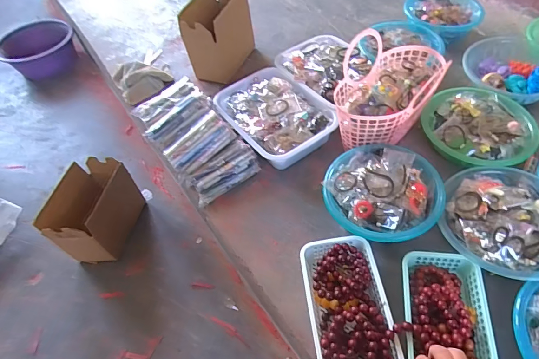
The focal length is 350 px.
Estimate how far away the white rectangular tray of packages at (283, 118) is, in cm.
84.9
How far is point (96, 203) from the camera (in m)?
0.80
